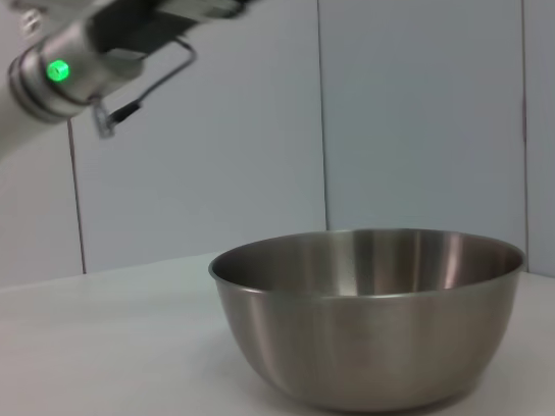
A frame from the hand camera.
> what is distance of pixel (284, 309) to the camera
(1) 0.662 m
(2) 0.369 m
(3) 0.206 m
2
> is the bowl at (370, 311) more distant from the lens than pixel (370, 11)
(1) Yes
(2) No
2
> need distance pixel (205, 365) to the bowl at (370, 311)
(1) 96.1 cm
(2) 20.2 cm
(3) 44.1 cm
2
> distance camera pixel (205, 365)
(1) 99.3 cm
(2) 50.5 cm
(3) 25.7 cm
2
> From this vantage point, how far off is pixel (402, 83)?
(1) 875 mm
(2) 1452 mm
1
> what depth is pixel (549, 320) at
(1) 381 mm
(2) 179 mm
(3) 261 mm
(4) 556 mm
4
